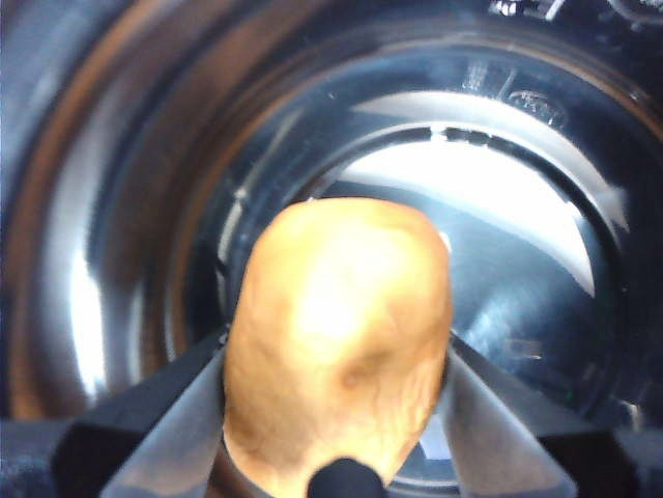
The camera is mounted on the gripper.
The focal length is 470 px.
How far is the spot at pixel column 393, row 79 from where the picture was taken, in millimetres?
About 160 mm from the camera.
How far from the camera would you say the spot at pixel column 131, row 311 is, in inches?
Somewhere near 5.7 in.
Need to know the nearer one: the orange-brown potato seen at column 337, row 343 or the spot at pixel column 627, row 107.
The orange-brown potato seen at column 337, row 343, I think.
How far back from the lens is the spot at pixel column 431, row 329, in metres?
That's 0.104 m.
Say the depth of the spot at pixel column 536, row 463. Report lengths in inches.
The depth is 2.8 in.
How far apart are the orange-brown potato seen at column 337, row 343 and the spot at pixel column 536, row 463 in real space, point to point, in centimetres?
Roughly 4.0 cm.
